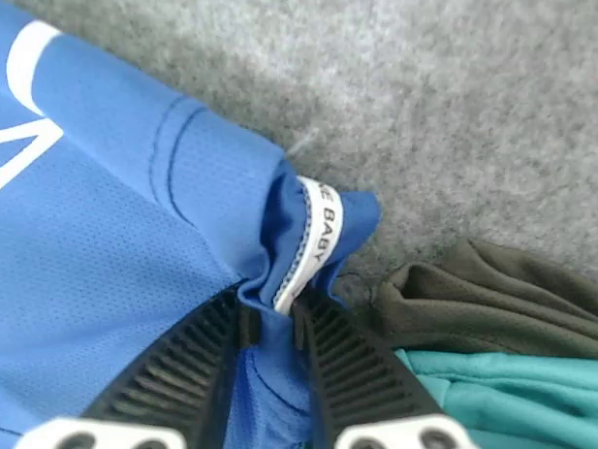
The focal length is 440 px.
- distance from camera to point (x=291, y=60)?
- roughly 10.5cm
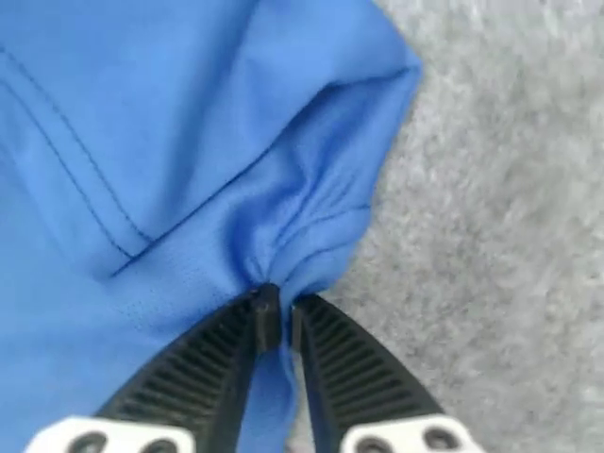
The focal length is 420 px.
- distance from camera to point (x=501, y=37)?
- roughly 11.4cm
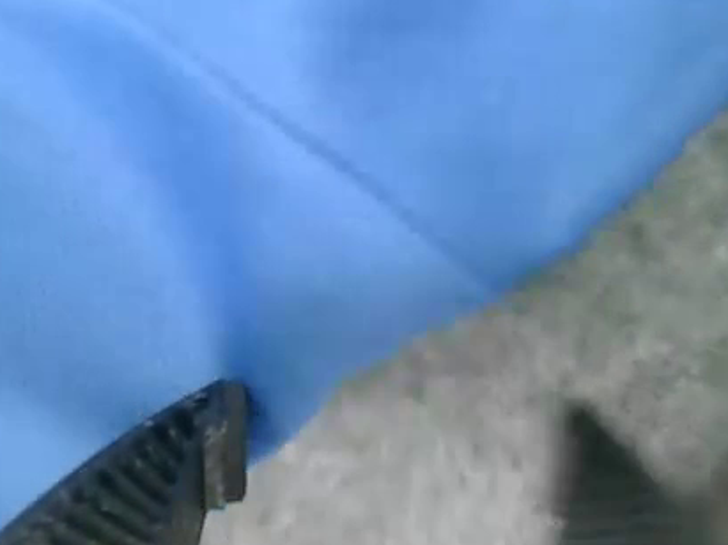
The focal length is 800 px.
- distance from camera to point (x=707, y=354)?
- roughly 13.1cm
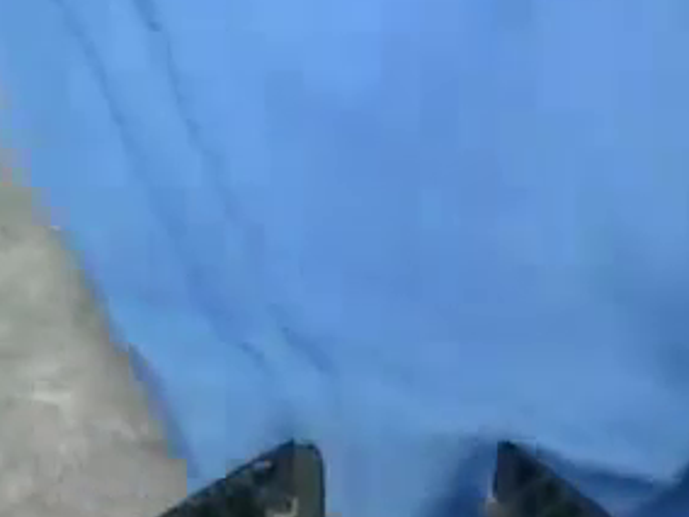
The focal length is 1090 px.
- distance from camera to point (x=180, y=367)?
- roughly 12.9cm
